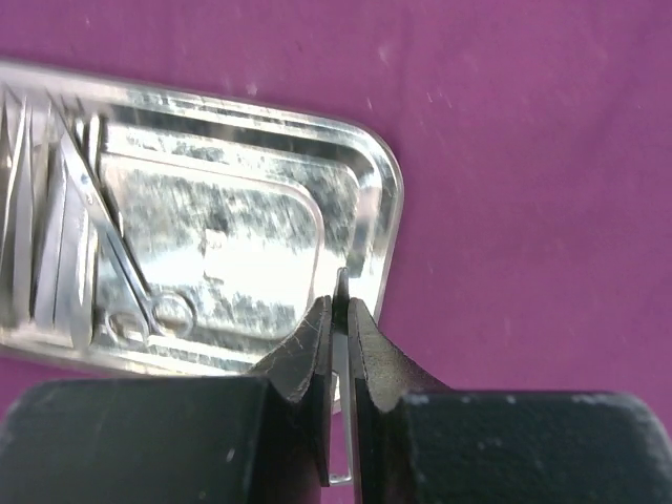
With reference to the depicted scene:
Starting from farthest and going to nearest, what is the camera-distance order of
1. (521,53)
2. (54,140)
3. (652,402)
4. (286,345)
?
1. (652,402)
2. (54,140)
3. (521,53)
4. (286,345)

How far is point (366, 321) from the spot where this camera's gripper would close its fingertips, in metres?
0.03

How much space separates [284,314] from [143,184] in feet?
0.34

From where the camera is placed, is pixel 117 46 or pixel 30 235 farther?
pixel 30 235

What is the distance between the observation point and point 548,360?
0.757ft

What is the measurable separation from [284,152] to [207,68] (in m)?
0.05

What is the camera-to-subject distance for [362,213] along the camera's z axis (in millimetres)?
213

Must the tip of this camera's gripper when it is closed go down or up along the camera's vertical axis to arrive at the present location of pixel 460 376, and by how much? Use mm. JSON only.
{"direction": "down", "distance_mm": 50}

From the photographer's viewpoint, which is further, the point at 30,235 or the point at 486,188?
the point at 30,235

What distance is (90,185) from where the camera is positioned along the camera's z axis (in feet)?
0.72

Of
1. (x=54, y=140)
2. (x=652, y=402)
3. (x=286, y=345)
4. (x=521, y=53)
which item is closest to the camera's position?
(x=286, y=345)

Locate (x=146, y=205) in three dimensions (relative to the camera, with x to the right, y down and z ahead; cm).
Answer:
(-10.6, -2.9, 22.0)

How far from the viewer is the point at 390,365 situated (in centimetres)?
8.5

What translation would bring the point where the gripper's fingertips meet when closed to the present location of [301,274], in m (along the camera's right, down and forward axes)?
(-0.022, -0.009, 0.076)

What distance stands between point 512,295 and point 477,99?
0.10m

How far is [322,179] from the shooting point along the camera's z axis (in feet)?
0.69

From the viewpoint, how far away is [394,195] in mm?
210

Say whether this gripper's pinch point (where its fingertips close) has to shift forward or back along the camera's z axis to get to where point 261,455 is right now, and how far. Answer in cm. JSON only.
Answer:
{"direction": "back", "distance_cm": 11.2}

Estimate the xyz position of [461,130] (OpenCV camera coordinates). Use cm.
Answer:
(5.7, -6.2, 20.0)

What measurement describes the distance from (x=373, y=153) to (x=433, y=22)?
0.07 metres

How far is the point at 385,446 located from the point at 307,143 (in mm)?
178

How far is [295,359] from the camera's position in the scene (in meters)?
0.09

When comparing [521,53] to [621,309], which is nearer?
[521,53]

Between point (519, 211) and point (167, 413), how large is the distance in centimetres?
20.8

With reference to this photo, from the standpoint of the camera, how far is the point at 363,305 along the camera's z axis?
13.5 centimetres

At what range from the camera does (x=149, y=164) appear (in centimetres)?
21.4

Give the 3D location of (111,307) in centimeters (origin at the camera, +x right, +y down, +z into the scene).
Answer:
(-13.5, 2.8, 23.7)
